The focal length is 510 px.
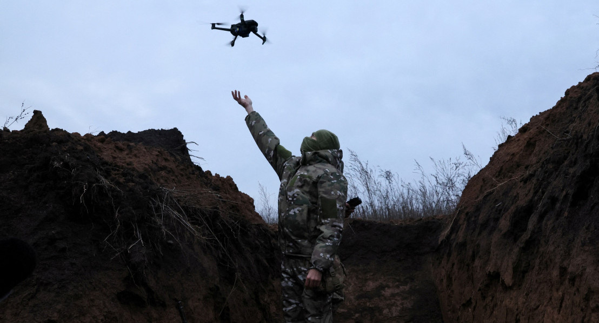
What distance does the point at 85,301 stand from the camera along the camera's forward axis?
12.0ft

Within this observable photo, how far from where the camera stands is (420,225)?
7.69 metres

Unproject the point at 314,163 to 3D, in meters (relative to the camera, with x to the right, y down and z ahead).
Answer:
(0.13, 0.02, 4.33)

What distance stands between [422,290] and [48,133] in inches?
192

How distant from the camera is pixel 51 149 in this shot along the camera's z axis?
4500mm

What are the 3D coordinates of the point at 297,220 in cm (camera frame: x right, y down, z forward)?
(-2, 48, 416)

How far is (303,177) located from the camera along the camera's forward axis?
423 cm

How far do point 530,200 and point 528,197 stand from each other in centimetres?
6

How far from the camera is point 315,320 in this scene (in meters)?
4.06

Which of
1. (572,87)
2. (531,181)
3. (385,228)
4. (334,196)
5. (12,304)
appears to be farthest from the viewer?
(385,228)

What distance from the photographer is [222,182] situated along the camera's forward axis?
7215 millimetres

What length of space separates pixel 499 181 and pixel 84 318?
470 centimetres

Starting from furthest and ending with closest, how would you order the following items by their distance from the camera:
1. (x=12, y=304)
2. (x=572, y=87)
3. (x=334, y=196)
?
(x=572, y=87) → (x=334, y=196) → (x=12, y=304)

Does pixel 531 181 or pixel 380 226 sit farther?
pixel 380 226

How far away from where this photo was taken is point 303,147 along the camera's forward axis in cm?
447

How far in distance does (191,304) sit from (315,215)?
1.43 metres

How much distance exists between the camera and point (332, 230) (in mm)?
4008

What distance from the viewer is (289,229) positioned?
4219mm

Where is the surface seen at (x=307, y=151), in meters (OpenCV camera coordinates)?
(0.07, -0.09, 4.41)

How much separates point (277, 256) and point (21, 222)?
10.6 feet

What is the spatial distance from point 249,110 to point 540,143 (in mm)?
3271

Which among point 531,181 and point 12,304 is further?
point 531,181

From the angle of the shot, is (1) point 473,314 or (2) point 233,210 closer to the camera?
(1) point 473,314
